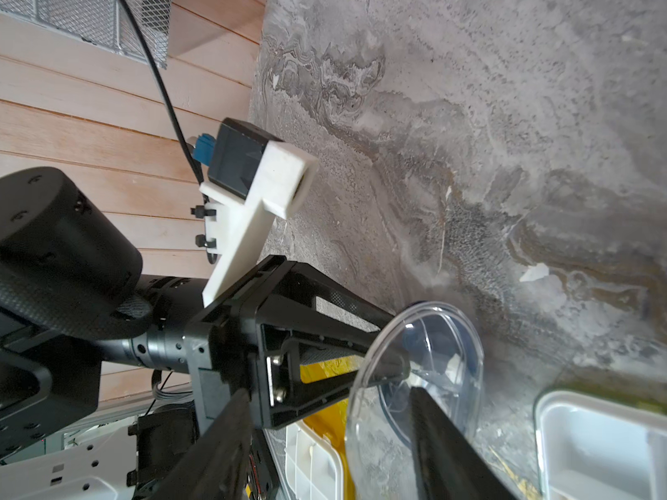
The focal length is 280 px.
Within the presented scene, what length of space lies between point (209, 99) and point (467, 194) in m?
0.476

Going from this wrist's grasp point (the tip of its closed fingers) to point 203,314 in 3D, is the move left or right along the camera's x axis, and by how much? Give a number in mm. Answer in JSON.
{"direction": "left", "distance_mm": 60}

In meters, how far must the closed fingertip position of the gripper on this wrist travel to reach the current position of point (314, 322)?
0.047

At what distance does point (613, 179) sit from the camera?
11.3cm

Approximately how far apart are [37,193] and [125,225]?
42.7 cm

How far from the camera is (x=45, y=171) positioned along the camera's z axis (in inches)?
4.76

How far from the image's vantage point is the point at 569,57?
0.412 ft

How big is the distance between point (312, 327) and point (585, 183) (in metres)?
0.135

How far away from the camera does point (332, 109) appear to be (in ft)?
0.909

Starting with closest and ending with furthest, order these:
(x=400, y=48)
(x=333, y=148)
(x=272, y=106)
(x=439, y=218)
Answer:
(x=439, y=218) → (x=400, y=48) → (x=333, y=148) → (x=272, y=106)

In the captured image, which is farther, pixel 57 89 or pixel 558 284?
pixel 57 89

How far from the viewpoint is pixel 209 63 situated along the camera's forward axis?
1.495 ft

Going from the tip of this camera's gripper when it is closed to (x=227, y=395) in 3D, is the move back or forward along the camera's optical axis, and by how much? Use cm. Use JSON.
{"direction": "forward", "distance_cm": 3.1}

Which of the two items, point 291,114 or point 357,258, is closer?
point 357,258

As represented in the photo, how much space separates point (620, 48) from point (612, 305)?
0.097 metres

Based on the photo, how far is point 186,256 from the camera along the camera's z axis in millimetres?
546

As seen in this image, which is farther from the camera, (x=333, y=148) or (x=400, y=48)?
(x=333, y=148)

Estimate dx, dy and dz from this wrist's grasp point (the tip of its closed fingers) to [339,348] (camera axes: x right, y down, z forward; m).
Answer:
(0.002, -0.002, 0.048)

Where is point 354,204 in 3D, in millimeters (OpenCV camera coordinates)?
(19, -38, 246)

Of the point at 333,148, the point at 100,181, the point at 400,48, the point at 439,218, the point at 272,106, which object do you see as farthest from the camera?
the point at 100,181

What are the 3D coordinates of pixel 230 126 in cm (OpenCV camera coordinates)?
(-4.8, -5.3, 12.9)

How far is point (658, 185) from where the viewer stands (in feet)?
0.341

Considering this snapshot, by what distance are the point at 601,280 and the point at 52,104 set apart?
583mm

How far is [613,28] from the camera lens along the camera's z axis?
0.114 m

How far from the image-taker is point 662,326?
10.3cm

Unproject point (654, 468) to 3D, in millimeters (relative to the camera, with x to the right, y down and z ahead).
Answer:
(104, 66, 92)

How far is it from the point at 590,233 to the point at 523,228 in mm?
26
